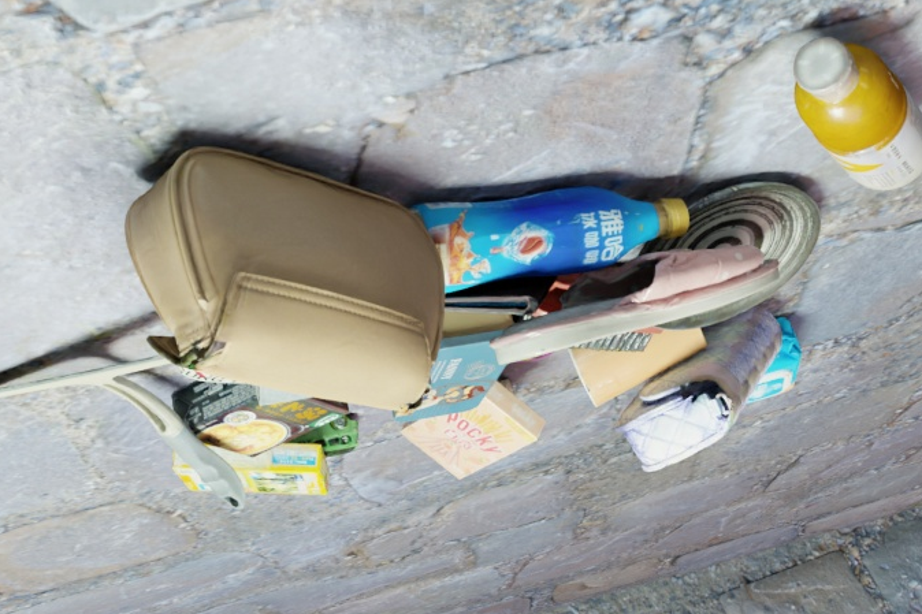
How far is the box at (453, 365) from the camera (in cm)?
109.8
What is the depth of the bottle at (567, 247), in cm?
91.9
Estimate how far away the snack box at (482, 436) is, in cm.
125.8
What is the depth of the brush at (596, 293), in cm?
109.0
